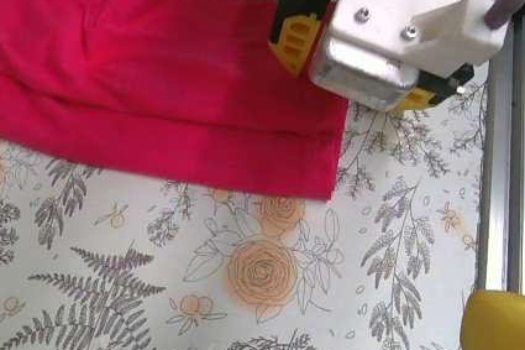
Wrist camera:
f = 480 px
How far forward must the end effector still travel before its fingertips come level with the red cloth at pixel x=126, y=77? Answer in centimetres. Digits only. 24.9
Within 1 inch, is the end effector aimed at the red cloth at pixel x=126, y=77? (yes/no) no
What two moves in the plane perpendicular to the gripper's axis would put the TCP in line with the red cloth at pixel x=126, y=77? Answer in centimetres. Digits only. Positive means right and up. -6.2, -3.4
